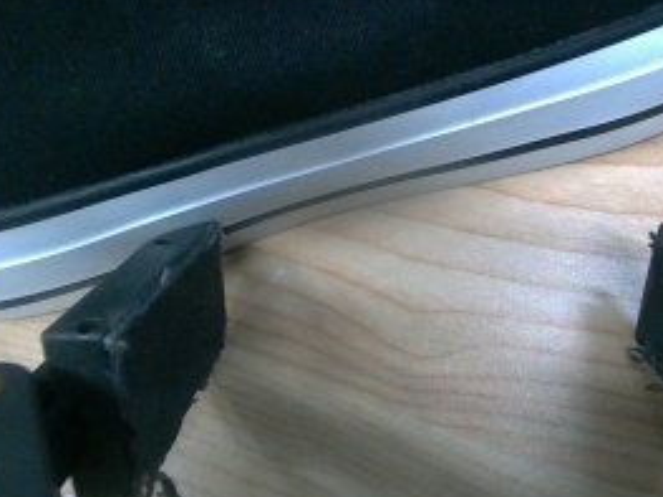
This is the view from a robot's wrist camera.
Relative to the camera, point (581, 6) sits at a depth of 0.086 m.
The estimated distance from point (475, 415) to point (86, 34) is 0.082 m.
The actual distance between point (230, 182) and point (606, 364) is close to 0.073 m.
